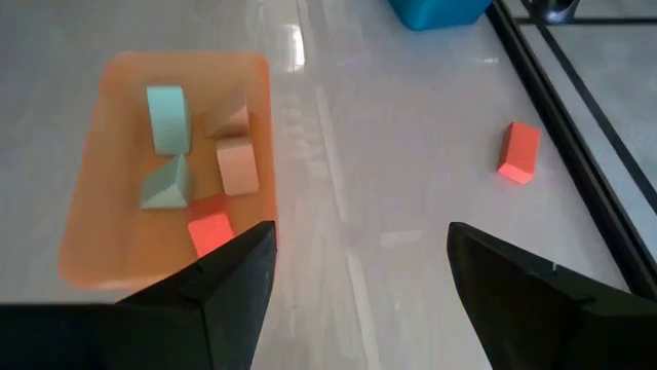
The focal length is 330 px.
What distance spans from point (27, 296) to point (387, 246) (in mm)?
274

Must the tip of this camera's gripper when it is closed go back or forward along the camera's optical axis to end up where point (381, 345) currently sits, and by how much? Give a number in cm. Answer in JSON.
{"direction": "forward", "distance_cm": 14.1}

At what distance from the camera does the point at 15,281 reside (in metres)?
0.244

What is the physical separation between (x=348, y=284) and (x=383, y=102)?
0.198m

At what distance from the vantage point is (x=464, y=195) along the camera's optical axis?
318 millimetres

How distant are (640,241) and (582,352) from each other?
339mm

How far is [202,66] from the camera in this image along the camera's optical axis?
283mm

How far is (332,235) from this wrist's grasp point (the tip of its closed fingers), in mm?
179

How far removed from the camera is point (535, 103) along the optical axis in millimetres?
382

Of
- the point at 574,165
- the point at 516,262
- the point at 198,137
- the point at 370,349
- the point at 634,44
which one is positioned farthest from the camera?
the point at 634,44

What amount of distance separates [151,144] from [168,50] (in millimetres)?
127

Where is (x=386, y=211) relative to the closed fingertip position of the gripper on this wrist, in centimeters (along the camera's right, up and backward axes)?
(4.3, -0.4, -19.3)

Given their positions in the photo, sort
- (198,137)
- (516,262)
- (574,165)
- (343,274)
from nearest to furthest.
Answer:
1. (516,262)
2. (343,274)
3. (198,137)
4. (574,165)

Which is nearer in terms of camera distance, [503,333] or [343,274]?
[503,333]

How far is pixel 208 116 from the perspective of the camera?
317mm

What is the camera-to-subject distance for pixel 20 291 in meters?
0.241

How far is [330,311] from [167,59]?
24.2 centimetres

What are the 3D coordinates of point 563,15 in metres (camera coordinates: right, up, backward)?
(1.307, 0.940, -1.833)

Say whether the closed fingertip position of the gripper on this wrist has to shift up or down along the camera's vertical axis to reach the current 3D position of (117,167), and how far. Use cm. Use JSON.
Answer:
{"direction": "up", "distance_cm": 3.3}

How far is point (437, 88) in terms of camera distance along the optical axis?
380 mm

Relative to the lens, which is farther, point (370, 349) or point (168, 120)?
point (168, 120)

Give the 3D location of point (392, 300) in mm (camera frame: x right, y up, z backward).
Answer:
(52, -91, -266)

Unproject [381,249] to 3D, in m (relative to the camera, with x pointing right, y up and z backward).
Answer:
(0.046, -0.054, -0.285)

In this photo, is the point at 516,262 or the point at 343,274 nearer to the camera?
the point at 516,262

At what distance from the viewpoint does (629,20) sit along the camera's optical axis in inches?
76.74

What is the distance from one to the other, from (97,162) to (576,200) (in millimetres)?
420

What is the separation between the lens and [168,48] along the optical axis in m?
0.365
